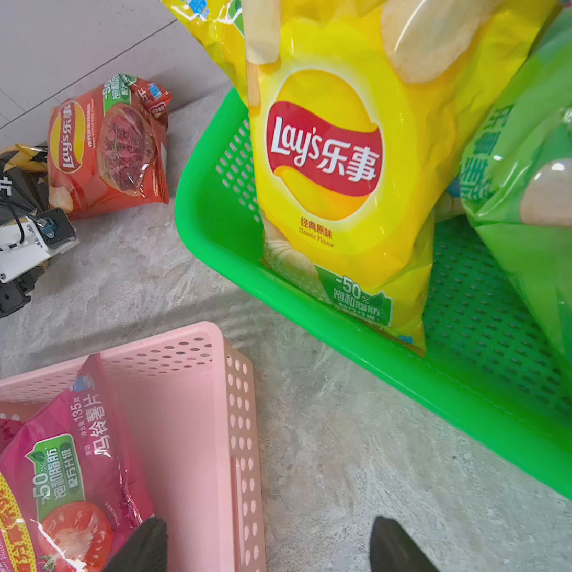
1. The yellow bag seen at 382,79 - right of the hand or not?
yes
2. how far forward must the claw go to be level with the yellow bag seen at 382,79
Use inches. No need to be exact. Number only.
5
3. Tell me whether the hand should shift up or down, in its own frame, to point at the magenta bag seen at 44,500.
down
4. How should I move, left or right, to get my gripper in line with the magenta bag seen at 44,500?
left
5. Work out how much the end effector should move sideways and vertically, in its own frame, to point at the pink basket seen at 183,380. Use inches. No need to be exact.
left: 3, down: 4
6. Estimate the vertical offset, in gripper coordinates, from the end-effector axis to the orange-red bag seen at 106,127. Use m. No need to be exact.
up: 0.10
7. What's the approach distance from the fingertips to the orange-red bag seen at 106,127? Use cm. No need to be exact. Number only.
39
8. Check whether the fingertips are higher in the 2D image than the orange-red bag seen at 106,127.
no
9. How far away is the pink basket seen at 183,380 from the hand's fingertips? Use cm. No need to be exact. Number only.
27
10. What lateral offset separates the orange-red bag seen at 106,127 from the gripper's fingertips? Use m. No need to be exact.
left: 0.19
